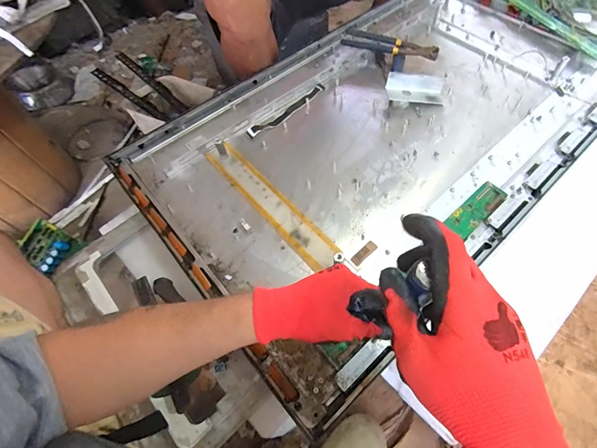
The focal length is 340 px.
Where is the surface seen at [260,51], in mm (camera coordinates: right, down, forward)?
(-78, -360, 695)

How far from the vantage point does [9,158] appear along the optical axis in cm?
86.9

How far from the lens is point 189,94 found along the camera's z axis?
1.109m

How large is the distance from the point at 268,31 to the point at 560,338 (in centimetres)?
90.0

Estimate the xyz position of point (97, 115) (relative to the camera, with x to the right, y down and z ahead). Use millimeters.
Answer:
(-684, -376, 1195)

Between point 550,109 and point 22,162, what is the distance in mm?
1237

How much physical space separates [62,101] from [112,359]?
129.0 cm

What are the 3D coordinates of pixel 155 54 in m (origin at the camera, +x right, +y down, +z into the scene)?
(-0.575, -0.692, 1.387)

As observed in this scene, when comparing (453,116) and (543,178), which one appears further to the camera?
(453,116)

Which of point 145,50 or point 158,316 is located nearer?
point 158,316

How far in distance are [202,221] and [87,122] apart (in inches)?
34.47

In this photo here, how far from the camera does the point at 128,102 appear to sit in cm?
103.3

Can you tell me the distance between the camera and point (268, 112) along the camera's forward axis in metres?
0.709

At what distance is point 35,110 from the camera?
1225 mm

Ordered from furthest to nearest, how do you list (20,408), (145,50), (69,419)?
(145,50)
(69,419)
(20,408)

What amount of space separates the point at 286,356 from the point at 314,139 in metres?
0.406

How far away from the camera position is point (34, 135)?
0.886 m

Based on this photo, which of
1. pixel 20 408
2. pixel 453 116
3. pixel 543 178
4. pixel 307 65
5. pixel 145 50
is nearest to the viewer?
pixel 20 408

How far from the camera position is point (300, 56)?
0.788 meters

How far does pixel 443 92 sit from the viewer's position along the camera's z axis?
69.8 cm

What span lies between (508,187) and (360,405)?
1.689 ft

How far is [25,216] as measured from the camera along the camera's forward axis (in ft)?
3.162

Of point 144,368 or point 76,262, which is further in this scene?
point 76,262
